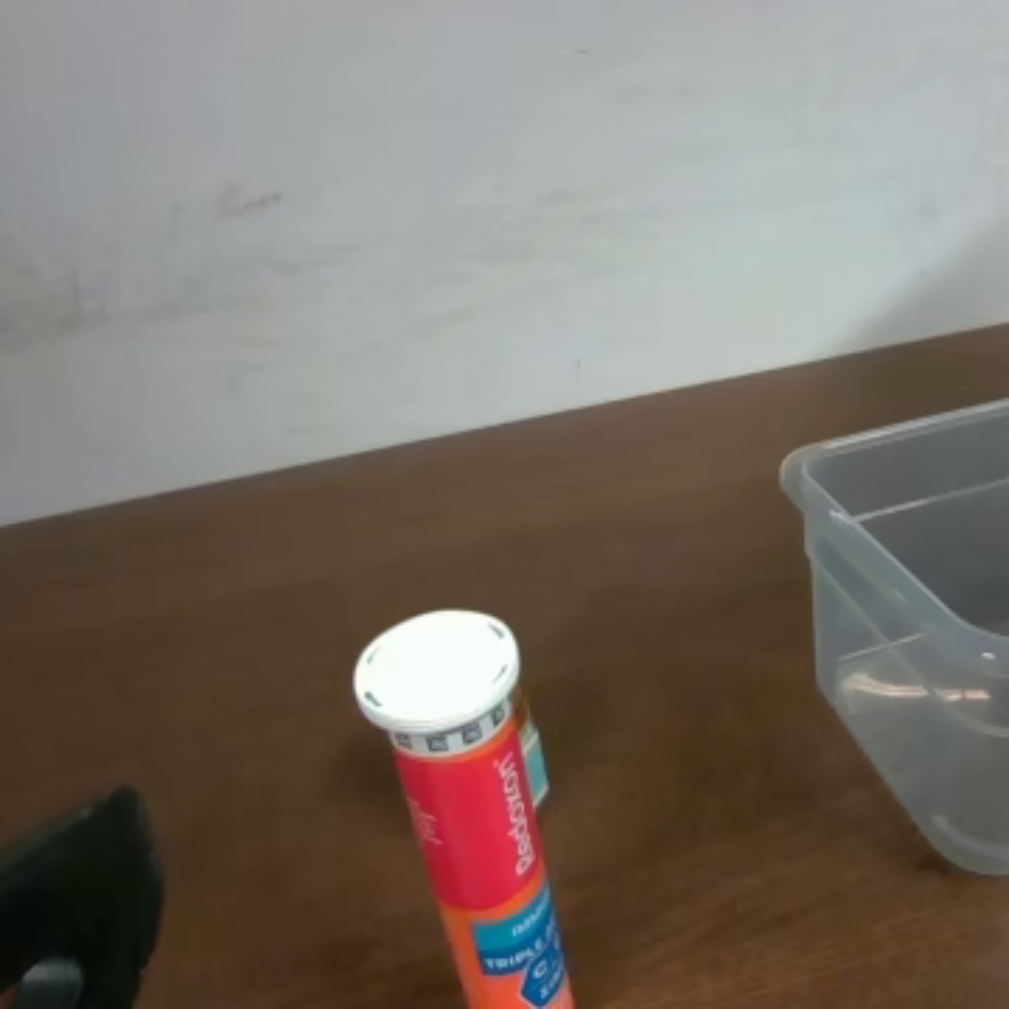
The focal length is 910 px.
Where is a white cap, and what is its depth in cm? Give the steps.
Position in the image: (438, 671)
Edges: (356, 698), (513, 645)
Apparent size = sqrt((513 - 356)**2 + (698 - 645)**2) = 166 px
Actual size ~ 3.2 cm
Depth = focal length * actual size / apparent size = 910 * 3.2 / 166 = 17.5 cm
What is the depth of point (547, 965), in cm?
22.5
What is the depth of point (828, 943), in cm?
27.2
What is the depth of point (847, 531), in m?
0.289
